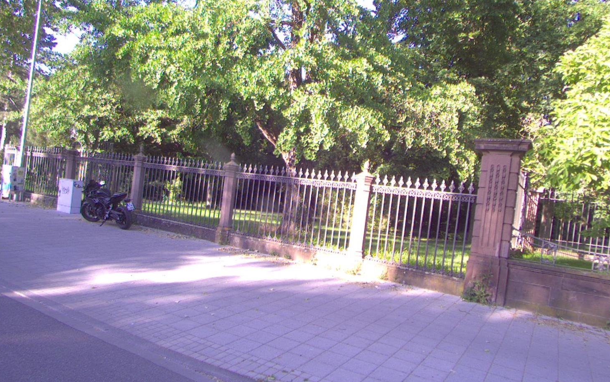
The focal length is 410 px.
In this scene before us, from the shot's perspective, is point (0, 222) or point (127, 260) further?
point (0, 222)

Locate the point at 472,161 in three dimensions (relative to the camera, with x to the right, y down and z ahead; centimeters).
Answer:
(435, -73, 1059)

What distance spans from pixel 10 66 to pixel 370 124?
858 inches

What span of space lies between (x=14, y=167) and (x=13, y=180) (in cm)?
46

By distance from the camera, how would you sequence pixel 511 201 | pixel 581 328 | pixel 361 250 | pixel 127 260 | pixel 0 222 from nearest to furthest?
pixel 581 328
pixel 511 201
pixel 127 260
pixel 361 250
pixel 0 222

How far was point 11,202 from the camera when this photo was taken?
598 inches

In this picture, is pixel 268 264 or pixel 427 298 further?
pixel 268 264

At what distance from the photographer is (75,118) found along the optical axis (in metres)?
16.6

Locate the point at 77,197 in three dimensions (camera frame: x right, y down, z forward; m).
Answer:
(-7.26, 0.21, 13.31)

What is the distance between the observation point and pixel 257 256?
30.1 ft

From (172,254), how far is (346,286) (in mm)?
3823

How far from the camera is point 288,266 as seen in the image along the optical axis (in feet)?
27.8

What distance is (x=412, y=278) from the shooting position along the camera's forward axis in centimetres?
767

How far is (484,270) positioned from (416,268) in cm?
128

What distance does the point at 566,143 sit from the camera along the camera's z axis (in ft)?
20.0

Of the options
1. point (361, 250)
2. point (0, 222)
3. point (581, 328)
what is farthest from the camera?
point (0, 222)

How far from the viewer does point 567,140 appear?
240 inches

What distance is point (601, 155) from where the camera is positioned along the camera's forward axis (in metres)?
4.97

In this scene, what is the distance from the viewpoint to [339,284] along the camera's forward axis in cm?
726

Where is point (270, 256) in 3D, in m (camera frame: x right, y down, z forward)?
(-0.78, 1.45, 9.39)

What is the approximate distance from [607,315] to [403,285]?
126 inches

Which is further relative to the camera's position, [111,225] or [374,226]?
[111,225]

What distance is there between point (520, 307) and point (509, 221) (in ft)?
4.55
